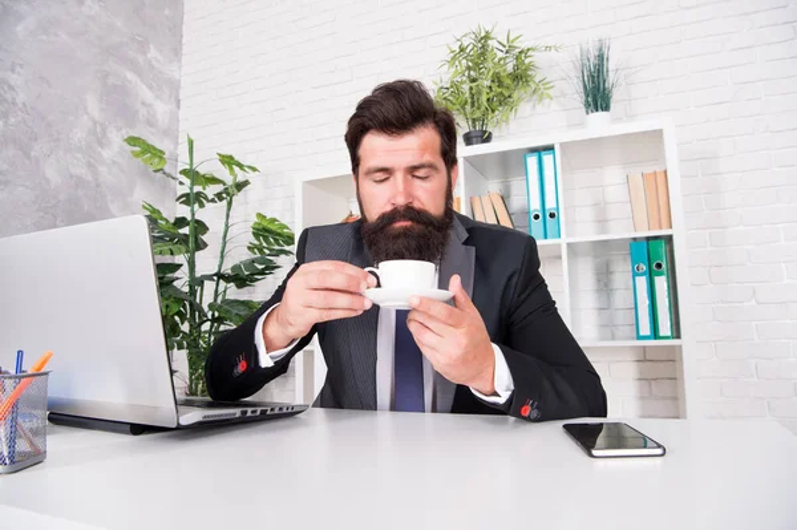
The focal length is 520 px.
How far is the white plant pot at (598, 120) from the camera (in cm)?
217.8
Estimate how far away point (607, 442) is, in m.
0.63
